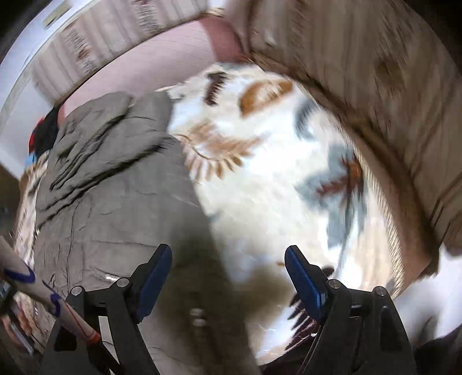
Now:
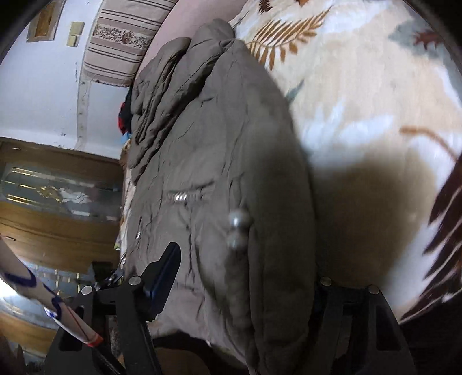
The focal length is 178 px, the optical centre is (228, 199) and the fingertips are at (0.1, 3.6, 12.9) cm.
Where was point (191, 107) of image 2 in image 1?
[115, 183]
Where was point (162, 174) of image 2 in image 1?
[80, 241]
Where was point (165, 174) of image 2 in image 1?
[86, 245]
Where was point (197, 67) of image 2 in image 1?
[133, 149]
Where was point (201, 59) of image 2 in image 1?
[139, 144]
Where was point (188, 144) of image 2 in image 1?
[114, 228]
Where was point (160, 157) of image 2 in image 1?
[74, 218]
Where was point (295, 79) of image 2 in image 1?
[215, 205]
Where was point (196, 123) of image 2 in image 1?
[125, 210]
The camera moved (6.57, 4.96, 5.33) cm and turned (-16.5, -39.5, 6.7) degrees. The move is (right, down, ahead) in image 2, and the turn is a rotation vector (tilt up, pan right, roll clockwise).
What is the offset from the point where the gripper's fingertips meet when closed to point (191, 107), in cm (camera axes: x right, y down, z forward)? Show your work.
In image 1: (115, 183)
Lens distortion: too large to triangulate
Depth ≈ 25.2 cm
Right of the camera ≈ -6.0 cm
Down from the camera ≈ -14.7 cm
Offset = (right, down, depth) - fingertips = (-6.0, -14.7, 25.2) - (0.1, 3.6, 12.9) = (-6.1, -18.3, 12.3) cm
Would closing now pinch that exact spot? no
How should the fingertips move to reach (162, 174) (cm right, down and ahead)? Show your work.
In image 1: (80, 241)
Lens distortion: too large to triangulate
Depth ≈ 28.1 cm
Right of the camera ≈ -11.1 cm
Down from the camera ≈ -4.2 cm
Offset = (right, down, depth) - fingertips = (-11.1, -4.2, 28.1) - (0.1, 3.6, 12.9) = (-11.2, -7.8, 15.2) cm
Would closing now pinch that exact spot? no
